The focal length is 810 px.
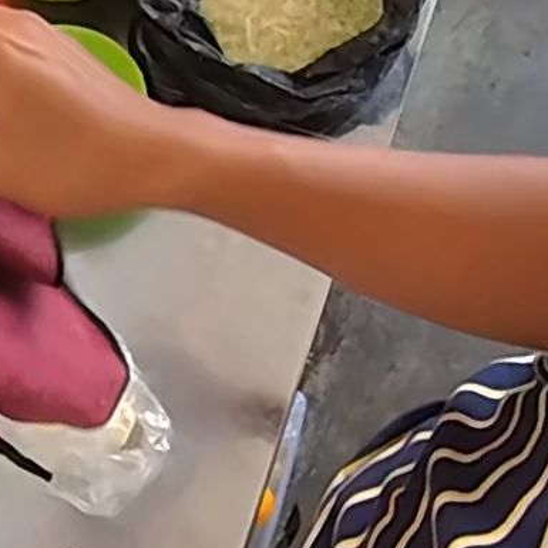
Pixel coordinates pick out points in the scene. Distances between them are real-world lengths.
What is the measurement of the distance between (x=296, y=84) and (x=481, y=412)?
358 mm

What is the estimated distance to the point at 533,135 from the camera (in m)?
1.669

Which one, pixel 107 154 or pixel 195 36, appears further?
pixel 195 36

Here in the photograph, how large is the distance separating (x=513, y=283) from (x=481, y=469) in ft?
0.293

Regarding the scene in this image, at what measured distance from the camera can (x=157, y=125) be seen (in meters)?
0.356

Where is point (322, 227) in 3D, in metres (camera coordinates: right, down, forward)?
(0.022, -0.023, 0.375)

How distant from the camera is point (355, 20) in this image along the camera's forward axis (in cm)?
76.8

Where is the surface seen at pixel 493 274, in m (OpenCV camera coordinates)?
(0.101, -0.001, 0.383)

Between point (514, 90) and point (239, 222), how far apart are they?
1430 millimetres

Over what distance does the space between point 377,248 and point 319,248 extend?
1.08 inches

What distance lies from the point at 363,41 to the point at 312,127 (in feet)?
0.329

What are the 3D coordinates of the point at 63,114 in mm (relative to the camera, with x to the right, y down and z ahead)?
(-93, -71, 346)

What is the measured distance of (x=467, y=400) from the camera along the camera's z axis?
0.472 m

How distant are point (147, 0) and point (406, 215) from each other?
417mm

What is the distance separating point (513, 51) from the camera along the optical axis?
1.684 meters

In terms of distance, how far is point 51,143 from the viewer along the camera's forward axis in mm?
351

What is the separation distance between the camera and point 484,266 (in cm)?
38.2

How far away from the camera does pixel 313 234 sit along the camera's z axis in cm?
37.8

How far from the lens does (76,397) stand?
1.648ft
